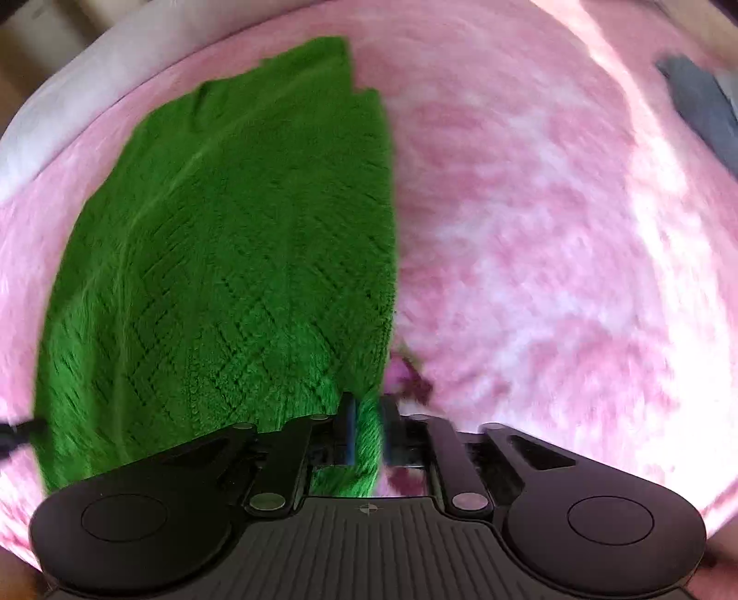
distance the point at column 169, row 135 to the point at column 467, row 40 (meters)	0.347
more distant of the point at column 211, row 91 / the point at column 500, row 89	point at column 211, row 91
camera-to-point at column 467, row 40 distance (meters)	0.274
the point at column 88, row 219 depth from viewpoint (meters)	0.285
the point at column 169, row 135 vs the point at column 455, row 410 farther	point at column 169, row 135
